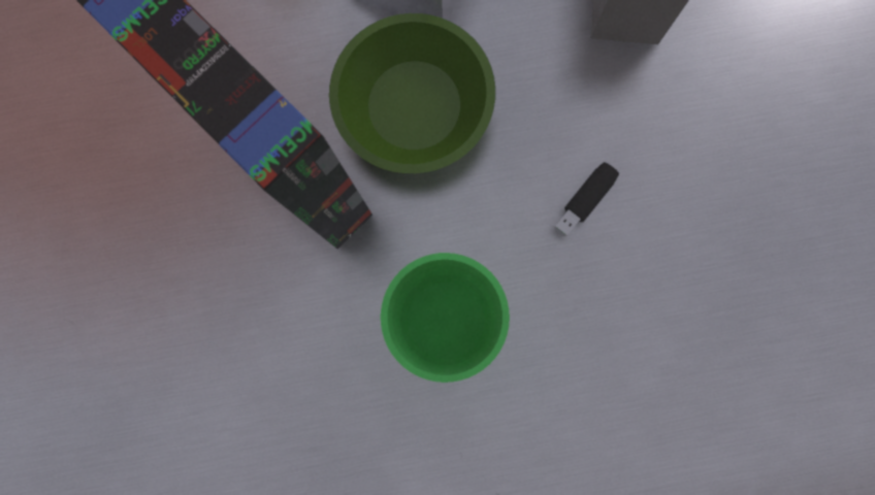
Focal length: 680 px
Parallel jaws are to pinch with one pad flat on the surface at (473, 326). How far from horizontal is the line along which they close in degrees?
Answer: 90°
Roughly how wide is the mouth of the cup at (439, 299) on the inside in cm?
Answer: 5.3 cm
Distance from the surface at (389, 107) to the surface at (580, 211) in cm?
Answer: 12.0 cm
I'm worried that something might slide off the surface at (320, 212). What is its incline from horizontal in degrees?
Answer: 90°
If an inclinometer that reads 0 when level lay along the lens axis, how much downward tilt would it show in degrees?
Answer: 82°
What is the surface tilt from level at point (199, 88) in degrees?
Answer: 0°
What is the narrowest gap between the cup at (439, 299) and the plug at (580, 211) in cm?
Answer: 5.2 cm
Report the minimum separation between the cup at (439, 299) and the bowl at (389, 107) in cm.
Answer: 4.9 cm
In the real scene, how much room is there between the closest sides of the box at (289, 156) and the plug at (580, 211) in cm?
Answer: 10.0 cm
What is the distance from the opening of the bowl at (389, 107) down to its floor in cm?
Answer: 2.0 cm
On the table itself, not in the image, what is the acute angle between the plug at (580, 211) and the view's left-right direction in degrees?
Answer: 51°
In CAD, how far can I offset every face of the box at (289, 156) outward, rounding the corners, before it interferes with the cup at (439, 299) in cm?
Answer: 4.1 cm
